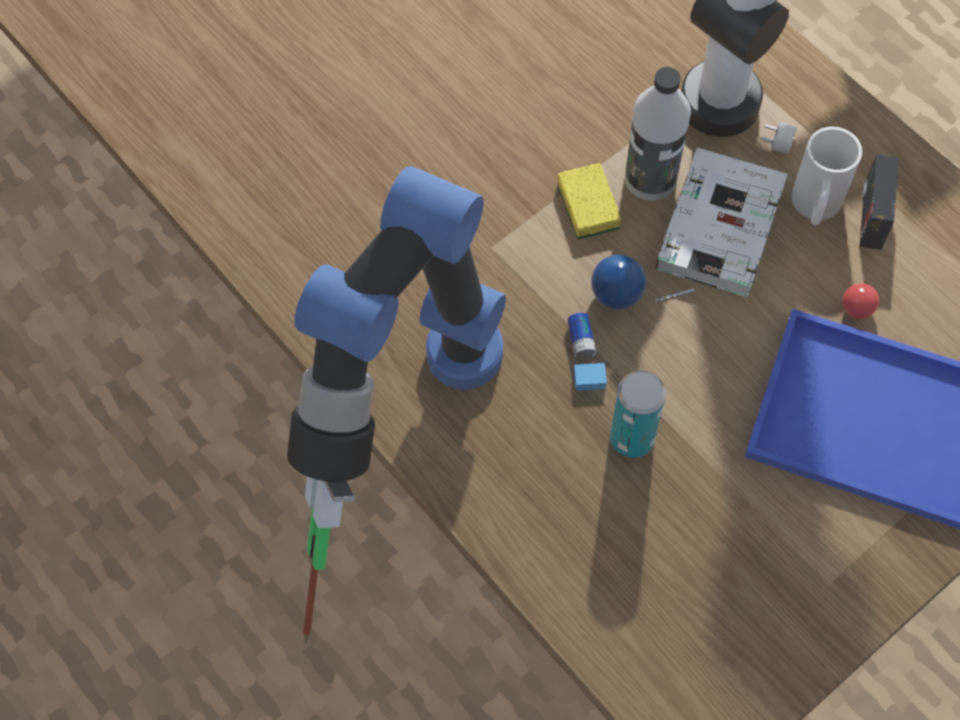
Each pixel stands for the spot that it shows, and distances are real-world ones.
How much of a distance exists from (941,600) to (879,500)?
1000mm

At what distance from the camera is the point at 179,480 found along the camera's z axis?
8.942 ft

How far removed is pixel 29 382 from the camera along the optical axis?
281.6 centimetres

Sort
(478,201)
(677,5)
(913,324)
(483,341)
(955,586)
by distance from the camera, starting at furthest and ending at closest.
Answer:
1. (955,586)
2. (677,5)
3. (913,324)
4. (483,341)
5. (478,201)

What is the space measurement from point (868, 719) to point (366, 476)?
97.4cm

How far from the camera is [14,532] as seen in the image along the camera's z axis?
268.5cm

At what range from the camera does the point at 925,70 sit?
3.109 metres

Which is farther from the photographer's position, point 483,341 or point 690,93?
point 690,93

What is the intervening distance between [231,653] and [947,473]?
53.18 inches

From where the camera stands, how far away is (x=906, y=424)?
175.4 cm

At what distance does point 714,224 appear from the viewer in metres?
1.850

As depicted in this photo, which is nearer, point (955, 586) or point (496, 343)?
point (496, 343)

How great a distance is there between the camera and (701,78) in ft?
6.261

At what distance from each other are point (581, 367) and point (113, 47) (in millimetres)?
790

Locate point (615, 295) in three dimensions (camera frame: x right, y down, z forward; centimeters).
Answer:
(16.2, -7.7, 178.0)

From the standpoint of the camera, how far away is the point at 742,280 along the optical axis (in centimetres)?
181.5

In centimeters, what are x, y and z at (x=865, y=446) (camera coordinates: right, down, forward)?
(45.2, 10.1, 174.3)

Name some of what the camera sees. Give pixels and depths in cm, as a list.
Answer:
- pen (310, 601): 156.9 cm
- sponge (589, 201): 186.8 cm
